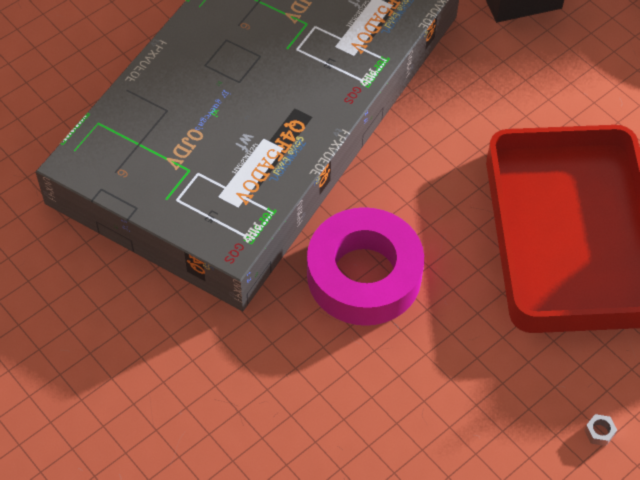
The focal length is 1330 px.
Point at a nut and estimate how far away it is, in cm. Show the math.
Position in the image: (595, 436)
Opposite edges: (590, 442), (610, 417)
Span in pixels = sqrt((610 - 590)^2 + (442 - 417)^2) = 32 px
Physical span ≈ 1.6 cm
Depth = focal length * physical span / span in pixels = 1330 * 1.6 / 32 = 66.5 cm
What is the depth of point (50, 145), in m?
0.740
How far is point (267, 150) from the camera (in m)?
0.700
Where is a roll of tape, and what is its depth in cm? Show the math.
Position in the image: (369, 236)
Opposite edges: (365, 208), (365, 325)
Span in pixels = 325 - 208 = 117 px
Physical span ≈ 6.3 cm
Depth = focal length * physical span / span in pixels = 1330 * 6.3 / 117 = 71.6 cm
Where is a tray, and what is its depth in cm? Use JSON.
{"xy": [568, 226], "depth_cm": 71.2}
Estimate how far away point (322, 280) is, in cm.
67.4
